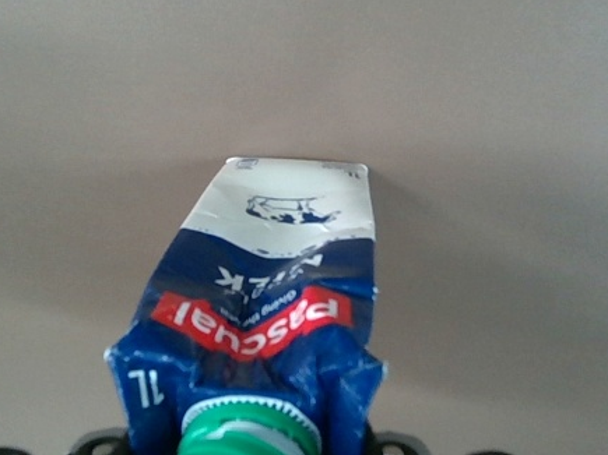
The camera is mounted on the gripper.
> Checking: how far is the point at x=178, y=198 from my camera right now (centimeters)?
29.7 centimeters, roughly.
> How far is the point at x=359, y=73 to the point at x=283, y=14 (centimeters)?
4.8 centimeters or so.
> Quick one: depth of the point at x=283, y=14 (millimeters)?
About 263 millimeters from the camera.
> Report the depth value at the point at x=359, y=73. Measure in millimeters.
It's roughly 270 millimeters from the lens.
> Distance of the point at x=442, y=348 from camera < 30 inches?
yes
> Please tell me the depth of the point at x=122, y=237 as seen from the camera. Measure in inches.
That's 12.1 inches.
